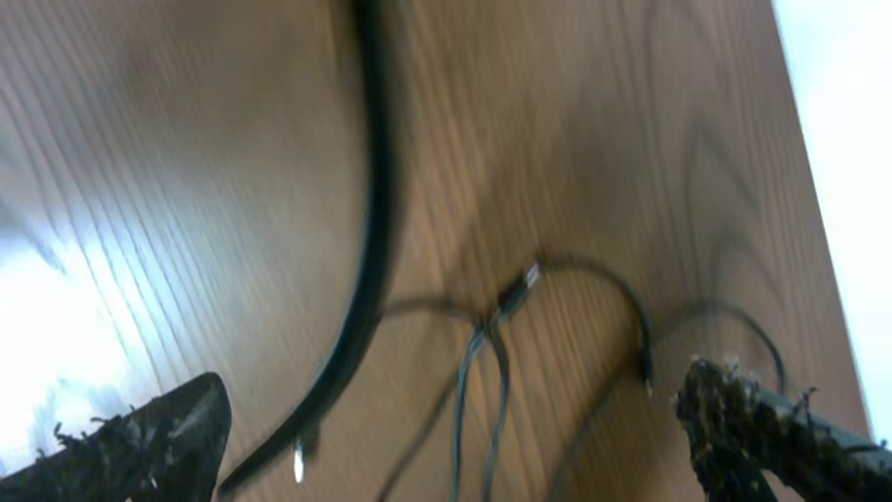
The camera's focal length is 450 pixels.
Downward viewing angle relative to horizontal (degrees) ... 73
